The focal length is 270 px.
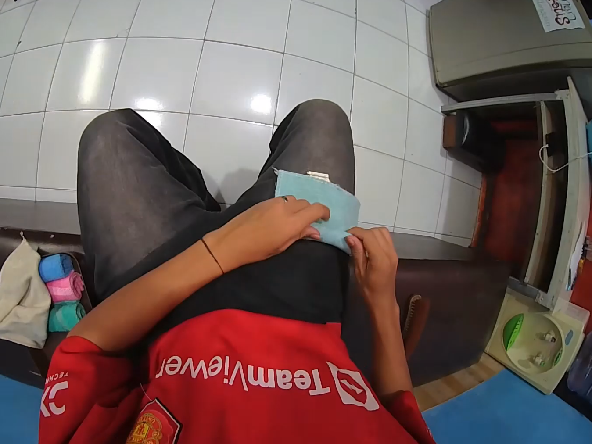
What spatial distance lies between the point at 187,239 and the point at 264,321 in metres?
0.152

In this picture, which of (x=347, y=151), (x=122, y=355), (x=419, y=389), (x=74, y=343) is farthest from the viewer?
(x=419, y=389)

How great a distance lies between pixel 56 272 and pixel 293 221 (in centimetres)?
35.7

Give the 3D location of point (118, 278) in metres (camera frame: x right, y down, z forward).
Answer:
(-0.233, 0.075, 0.295)

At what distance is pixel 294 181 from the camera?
15.15 inches

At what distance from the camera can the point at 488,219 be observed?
50.38 inches

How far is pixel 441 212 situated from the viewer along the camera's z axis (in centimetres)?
129.0

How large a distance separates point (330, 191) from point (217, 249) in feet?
0.598

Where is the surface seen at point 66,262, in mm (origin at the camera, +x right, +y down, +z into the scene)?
(-351, 61, 301)

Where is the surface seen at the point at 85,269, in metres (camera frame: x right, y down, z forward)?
(-0.336, 0.075, 0.332)

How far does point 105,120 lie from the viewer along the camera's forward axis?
0.343 m

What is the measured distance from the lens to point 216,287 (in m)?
0.301

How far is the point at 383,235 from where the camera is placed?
0.381 meters

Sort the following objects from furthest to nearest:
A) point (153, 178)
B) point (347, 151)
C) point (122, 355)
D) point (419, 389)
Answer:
point (419, 389) → point (347, 151) → point (153, 178) → point (122, 355)

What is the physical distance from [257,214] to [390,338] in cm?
26.2

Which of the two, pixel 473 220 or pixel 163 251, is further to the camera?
pixel 473 220

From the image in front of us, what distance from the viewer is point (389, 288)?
1.168 feet

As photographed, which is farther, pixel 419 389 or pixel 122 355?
pixel 419 389

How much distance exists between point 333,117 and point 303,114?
52mm

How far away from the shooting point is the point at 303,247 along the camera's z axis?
356mm

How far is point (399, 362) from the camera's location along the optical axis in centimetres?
34.8

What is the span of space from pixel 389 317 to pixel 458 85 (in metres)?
1.222

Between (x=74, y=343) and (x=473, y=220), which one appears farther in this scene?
(x=473, y=220)
